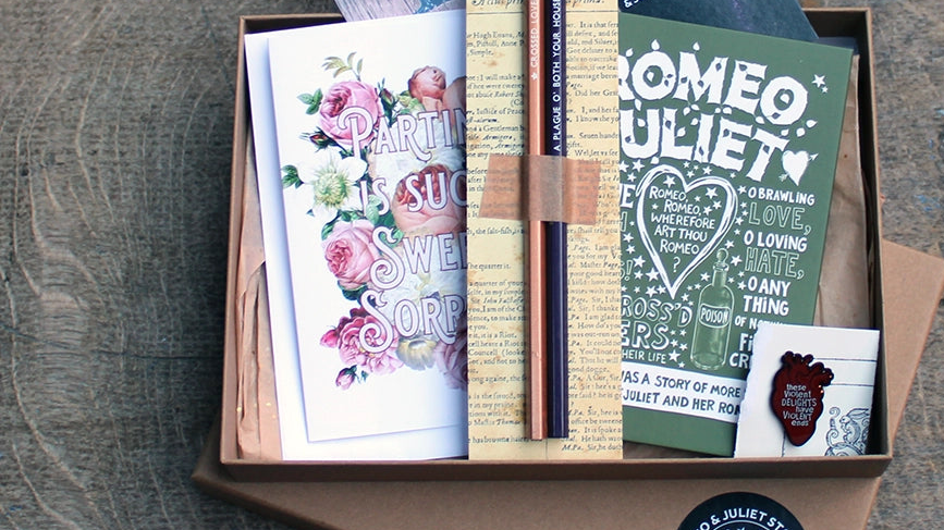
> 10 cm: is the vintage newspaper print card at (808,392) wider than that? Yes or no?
no
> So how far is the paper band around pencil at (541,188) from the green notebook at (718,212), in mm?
65 mm
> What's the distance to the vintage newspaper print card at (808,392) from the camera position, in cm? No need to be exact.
60 cm
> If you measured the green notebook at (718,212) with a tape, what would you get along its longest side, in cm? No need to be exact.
15 cm
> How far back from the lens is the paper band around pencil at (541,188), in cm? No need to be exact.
60 cm
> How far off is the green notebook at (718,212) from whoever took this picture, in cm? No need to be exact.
61 cm
